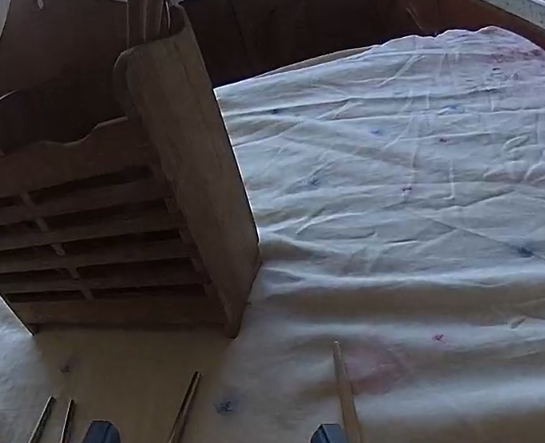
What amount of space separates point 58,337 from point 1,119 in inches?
5.34

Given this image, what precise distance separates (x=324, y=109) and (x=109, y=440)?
351mm

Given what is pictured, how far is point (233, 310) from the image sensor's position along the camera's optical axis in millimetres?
231

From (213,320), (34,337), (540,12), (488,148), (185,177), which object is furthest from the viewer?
(540,12)

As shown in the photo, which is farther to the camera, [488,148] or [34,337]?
[488,148]

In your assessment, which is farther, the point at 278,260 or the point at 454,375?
the point at 278,260

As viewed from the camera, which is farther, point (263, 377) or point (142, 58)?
point (263, 377)

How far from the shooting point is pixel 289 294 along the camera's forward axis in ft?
0.80

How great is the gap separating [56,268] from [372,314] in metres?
0.15

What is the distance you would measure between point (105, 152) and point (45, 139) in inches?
1.82

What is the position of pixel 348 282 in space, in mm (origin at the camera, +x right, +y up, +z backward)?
(37, -29, -239)

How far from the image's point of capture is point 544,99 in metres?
0.35

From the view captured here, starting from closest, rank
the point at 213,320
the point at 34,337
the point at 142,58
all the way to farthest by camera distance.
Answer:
the point at 142,58 → the point at 213,320 → the point at 34,337

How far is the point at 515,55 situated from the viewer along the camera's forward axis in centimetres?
43.2

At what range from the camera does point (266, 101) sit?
1.481 ft

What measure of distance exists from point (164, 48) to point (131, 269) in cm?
10.1

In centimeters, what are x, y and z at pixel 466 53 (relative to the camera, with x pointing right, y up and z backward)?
(19.3, 17.2, -44.7)

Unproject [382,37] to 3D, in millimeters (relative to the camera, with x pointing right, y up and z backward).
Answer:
(293, 485, -1211)

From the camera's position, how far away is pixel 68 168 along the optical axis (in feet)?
0.62

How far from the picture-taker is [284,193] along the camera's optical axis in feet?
1.05

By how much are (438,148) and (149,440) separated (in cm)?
25.6

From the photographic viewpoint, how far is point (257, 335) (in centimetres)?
22.7

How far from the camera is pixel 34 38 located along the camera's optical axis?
0.22m
